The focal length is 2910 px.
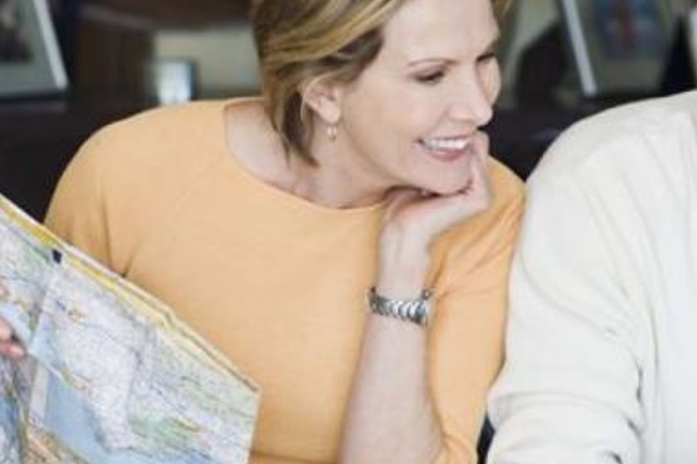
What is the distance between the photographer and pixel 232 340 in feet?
9.26

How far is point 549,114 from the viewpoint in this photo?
3.69 metres

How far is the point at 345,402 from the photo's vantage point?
281cm

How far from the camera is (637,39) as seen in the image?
4525 millimetres

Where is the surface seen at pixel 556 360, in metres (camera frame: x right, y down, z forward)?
(0.19, 0.12, 2.65)

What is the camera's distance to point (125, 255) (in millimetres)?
2839

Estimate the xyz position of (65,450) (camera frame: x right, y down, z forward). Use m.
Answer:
(-0.25, 0.19, 2.54)

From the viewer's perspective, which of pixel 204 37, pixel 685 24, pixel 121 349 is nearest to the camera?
pixel 121 349

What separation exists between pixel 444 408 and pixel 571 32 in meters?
1.79

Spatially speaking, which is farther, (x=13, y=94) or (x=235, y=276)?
(x=13, y=94)

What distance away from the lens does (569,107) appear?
157 inches

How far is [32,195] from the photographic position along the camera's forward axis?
336cm

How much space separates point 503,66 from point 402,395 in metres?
1.83

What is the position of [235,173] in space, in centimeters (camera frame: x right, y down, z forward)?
(-11, -6, 283)

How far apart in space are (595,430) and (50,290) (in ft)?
1.65

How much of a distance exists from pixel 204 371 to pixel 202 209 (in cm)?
32

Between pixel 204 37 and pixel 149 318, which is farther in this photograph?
pixel 204 37

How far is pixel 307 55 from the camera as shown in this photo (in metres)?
2.70

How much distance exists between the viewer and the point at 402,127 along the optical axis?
8.79ft

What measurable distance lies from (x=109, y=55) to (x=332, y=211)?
9.62ft

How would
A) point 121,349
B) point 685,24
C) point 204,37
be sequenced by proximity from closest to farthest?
point 121,349 → point 685,24 → point 204,37

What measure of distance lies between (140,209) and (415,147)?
0.99ft
